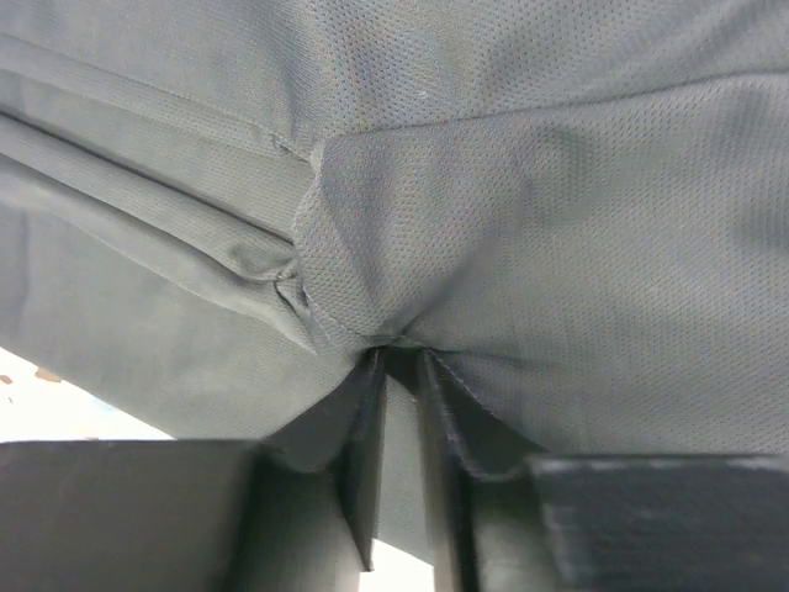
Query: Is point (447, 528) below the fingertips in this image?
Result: Yes.
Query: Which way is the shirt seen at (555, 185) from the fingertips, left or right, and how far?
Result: 1.6 inches right.
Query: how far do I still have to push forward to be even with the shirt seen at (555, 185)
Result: 0.9 inches.
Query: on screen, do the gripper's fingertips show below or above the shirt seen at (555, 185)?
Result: Below.
